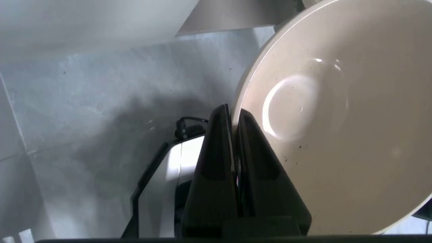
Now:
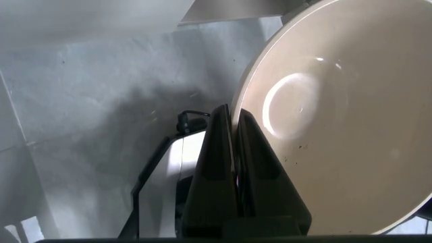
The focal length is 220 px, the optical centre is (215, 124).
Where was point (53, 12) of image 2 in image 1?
[58, 24]
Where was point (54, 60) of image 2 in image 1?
[55, 70]
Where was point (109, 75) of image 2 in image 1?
[108, 84]
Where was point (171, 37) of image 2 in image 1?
[168, 48]
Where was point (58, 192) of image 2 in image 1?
[57, 201]
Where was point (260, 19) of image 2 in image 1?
[254, 29]
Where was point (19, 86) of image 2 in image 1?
[21, 96]
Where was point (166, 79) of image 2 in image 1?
[164, 88]
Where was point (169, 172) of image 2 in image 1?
[168, 177]
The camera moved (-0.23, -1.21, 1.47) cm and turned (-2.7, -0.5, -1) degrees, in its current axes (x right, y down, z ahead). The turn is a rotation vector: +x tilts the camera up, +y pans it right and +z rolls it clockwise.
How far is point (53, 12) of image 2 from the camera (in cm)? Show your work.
Match in image 1: (58, 24)
Lens distortion: small
With the camera's turn undone = (58, 24) rotated by (2.7, 0.5, 1) degrees = (59, 9)
Disparity in x = 59 - 53 = 6 px, too small to triangulate
Estimated depth ~ 32.8 cm
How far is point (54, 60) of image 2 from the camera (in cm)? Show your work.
Match in image 1: (55, 70)
Lens distortion: small
With the camera's turn undone = (55, 70) rotated by (2.7, 0.5, 1) degrees = (57, 56)
Disparity in y = 56 - 60 = -4 px, too small to triangulate
Estimated depth ~ 57.9 cm
